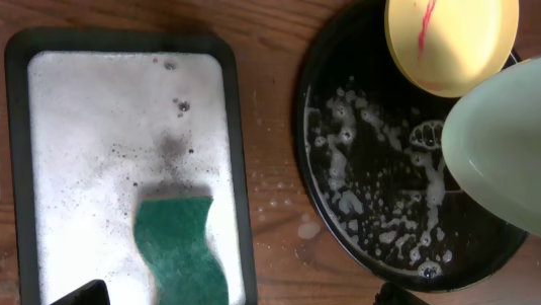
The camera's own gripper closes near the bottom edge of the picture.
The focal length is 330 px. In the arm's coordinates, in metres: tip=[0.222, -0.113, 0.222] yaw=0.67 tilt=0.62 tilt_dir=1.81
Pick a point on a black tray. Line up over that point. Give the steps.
Black tray: at (36, 40)
Spot straight below the gripper: (176, 242)
Error right in the picture ≈ -0.121 m
Error up in the picture ≈ 0.168 m
Picture right, in the arm's axes = (cos(yaw), sin(yaw)) = (cos(0.67), sin(0.67)) = (0.784, 0.621)
Picture up, in the arm's axes = (-sin(yaw), cos(yaw)) = (-0.621, 0.784)
Move = error right × picture right + error up × picture up = -0.121 × (0.784, 0.621) + 0.168 × (-0.621, 0.784) = (-0.199, 0.057) m
New position = tip + move = (0.222, -0.113) + (-0.199, 0.057) = (0.023, -0.056) m
Length of the move = √((-0.199)² + 0.057²) = 0.207 m
Lined up already (within 0.02 m)? 0.207 ≥ 0.02, so no
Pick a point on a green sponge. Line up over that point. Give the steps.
Green sponge: at (172, 218)
Spot straight below the gripper: (176, 242)
Error right in the picture ≈ -0.004 m
Error up in the picture ≈ 0.020 m
Picture right, in the arm's axes = (cos(yaw), sin(yaw)) = (cos(0.67), sin(0.67)) = (0.784, 0.621)
Picture up, in the arm's axes = (-sin(yaw), cos(yaw)) = (-0.621, 0.784)
Move = error right × picture right + error up × picture up = -0.004 × (0.784, 0.621) + 0.020 × (-0.621, 0.784) = (-0.016, 0.013) m
New position = tip + move = (0.222, -0.113) + (-0.016, 0.013) = (0.206, -0.100) m
Length of the move = √((-0.016)² + 0.013²) = 0.021 m
Lined up already (within 0.02 m)? 0.021 ≥ 0.02, so no
